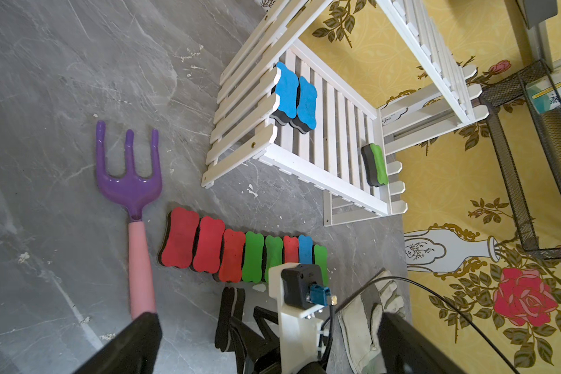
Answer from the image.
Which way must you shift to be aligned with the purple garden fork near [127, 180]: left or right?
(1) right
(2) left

2

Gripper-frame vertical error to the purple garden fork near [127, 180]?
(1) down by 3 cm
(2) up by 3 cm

1

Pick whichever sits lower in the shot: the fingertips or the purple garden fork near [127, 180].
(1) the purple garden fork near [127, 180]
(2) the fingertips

2

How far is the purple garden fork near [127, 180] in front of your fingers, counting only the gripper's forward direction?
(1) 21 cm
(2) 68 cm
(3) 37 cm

1

